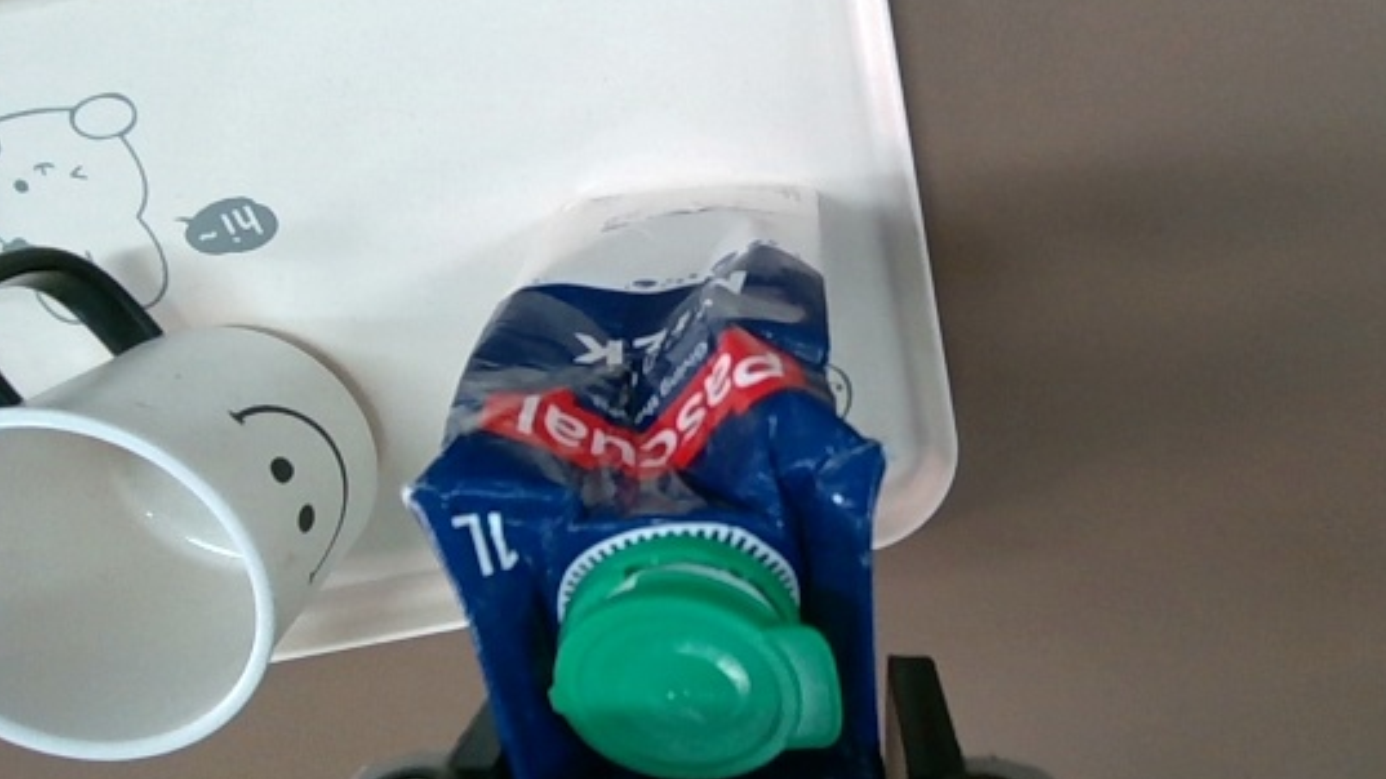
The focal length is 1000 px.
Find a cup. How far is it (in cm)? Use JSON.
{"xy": [143, 553], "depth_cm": 30.9}
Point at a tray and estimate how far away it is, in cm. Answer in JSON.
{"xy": [610, 11], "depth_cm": 28.0}
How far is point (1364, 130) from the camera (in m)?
0.300
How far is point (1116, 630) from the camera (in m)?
0.350
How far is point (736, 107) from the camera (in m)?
0.289
